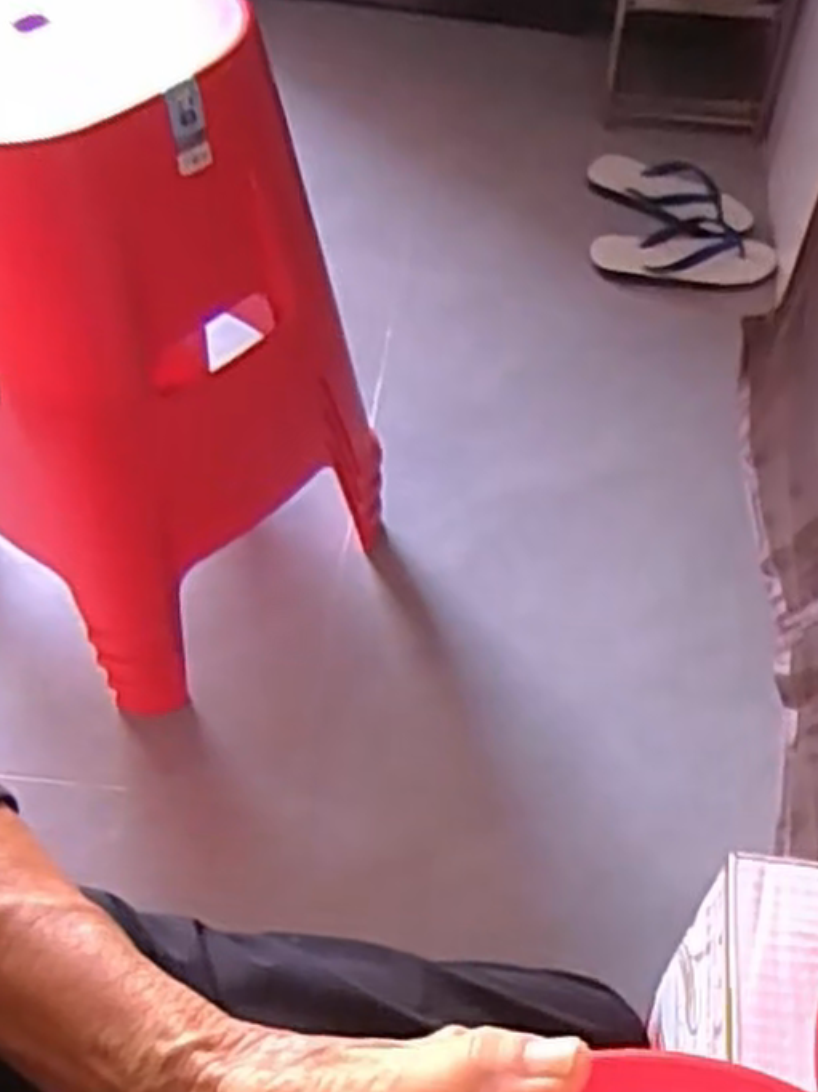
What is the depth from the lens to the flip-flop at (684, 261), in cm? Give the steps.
Edges: (589, 256), (778, 264)
Physical size across the view ≈ 27.5 cm
Apparent size = √((778 - 589)² + (264 - 256)²) = 189 px
Focal length ≈ 1150 px
Depth = focal length × physical size / apparent size = 1150 × 27.5 / 189 = 167.3 cm
